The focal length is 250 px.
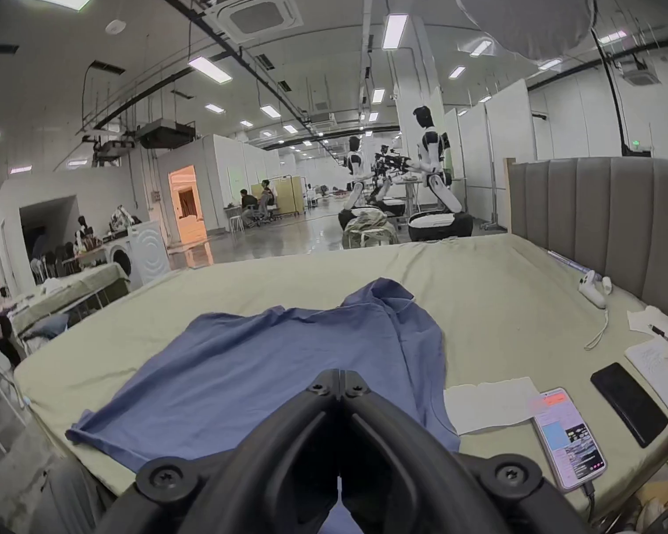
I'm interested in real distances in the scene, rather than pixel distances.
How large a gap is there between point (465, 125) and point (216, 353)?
4390 millimetres

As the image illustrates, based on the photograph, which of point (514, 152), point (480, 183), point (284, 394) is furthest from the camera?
point (480, 183)

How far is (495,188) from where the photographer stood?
2.830m

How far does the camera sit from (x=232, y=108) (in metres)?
7.318

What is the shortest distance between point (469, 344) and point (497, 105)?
3.308 meters

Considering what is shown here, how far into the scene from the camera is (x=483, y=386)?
0.293 metres

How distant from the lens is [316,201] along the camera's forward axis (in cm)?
790.6

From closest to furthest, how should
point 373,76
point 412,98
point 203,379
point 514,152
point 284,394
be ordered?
point 284,394 → point 203,379 → point 514,152 → point 412,98 → point 373,76

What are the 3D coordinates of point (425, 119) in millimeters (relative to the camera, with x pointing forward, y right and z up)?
(2270, 976, 1584)

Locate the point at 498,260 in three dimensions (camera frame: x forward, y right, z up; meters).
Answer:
(0.741, 0.565, 0.022)

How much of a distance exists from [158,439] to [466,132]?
456.5 centimetres

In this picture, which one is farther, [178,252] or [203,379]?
[178,252]

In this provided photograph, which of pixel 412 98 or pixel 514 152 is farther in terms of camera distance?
pixel 412 98

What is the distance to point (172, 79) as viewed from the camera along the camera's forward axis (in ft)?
10.823

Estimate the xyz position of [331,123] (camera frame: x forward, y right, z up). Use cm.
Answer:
(785.1, -8.8, 500.7)

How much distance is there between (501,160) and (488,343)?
318.1cm

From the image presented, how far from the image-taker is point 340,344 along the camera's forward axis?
0.451 metres

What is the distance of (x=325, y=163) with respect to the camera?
7808 millimetres

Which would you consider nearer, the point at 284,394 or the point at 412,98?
the point at 284,394

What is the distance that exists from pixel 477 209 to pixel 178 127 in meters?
7.662

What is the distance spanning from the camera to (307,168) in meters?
7.854

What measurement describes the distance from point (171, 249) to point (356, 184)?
5772 millimetres

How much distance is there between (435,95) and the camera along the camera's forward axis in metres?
2.968
